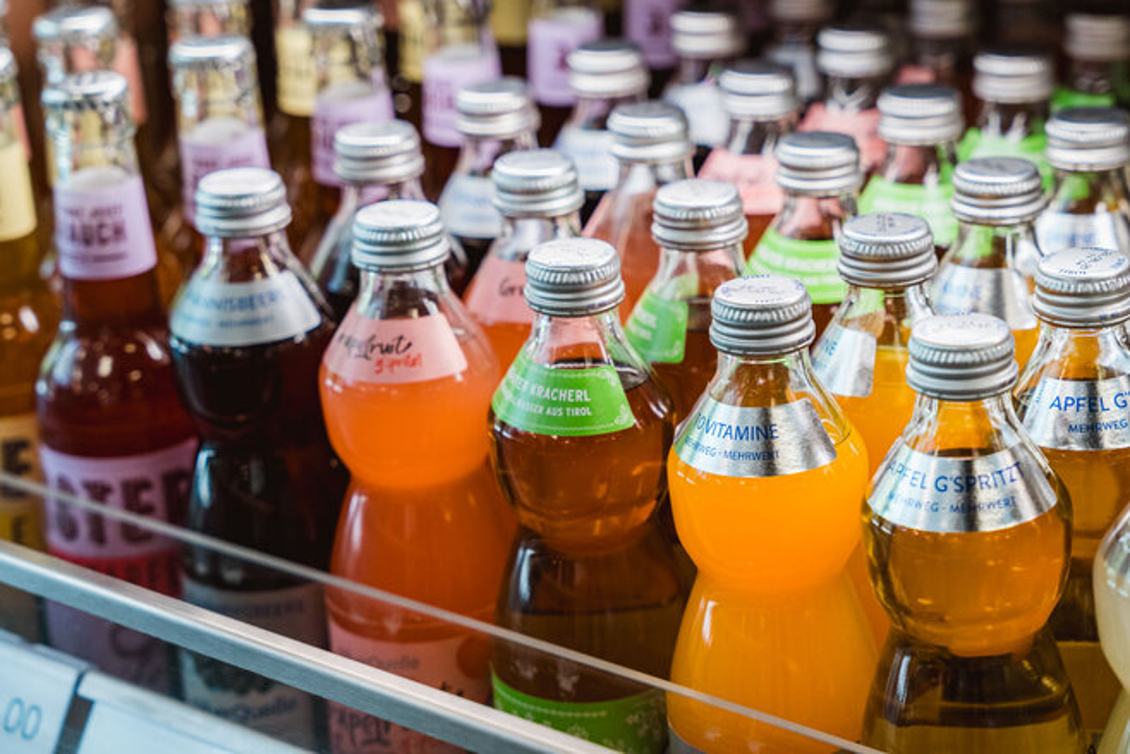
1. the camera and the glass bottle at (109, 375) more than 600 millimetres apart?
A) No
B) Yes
B) Yes
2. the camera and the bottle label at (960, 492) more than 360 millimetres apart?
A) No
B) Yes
B) Yes
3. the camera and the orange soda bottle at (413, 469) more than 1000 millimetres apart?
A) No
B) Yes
A) No
